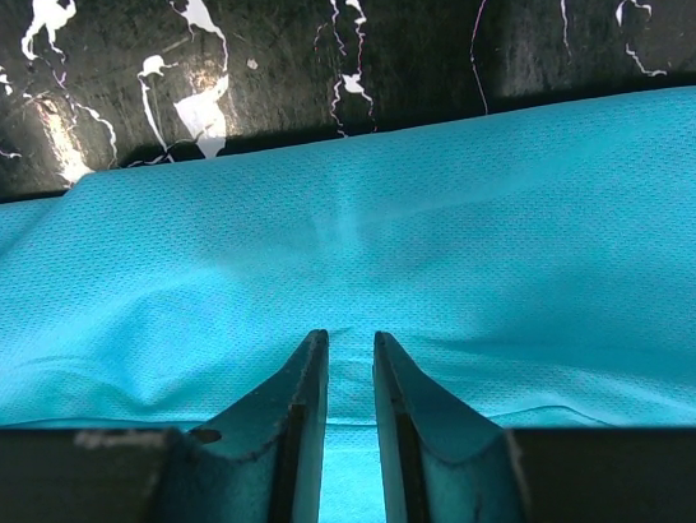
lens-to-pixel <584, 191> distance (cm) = 14.3
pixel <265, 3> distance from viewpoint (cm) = 13.2
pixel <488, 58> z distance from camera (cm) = 13.3
